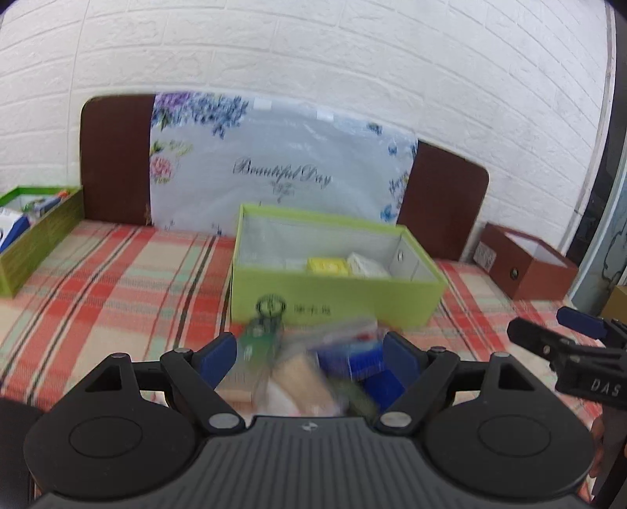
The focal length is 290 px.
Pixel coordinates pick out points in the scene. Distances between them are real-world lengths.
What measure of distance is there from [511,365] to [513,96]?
27.38 inches

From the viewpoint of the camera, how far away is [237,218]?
52.1cm

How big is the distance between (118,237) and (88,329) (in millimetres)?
229

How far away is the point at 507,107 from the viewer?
0.474 m

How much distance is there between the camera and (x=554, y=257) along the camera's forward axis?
615 millimetres

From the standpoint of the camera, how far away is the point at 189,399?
6.7 centimetres

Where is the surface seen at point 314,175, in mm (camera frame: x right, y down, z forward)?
(10, -157, 497)

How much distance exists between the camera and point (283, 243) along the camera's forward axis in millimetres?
462

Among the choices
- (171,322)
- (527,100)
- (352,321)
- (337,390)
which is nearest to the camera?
(337,390)

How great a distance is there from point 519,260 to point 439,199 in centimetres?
22.6

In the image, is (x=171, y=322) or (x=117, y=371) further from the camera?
(x=171, y=322)

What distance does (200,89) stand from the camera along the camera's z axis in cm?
40.8

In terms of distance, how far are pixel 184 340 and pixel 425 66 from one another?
60.0 cm

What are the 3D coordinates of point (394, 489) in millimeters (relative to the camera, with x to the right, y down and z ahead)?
(15, 40, 39)

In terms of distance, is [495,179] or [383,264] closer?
[383,264]

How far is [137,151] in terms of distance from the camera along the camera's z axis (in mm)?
423

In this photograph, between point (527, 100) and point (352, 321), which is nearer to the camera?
point (352, 321)

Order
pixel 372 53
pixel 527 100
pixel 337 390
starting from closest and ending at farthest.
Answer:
pixel 337 390 → pixel 372 53 → pixel 527 100

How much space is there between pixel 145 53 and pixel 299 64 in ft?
0.917

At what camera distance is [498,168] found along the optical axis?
554 millimetres

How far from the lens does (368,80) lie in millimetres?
437

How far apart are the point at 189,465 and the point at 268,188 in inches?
19.31

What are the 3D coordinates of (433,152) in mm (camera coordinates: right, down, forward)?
(243, -220, 503)
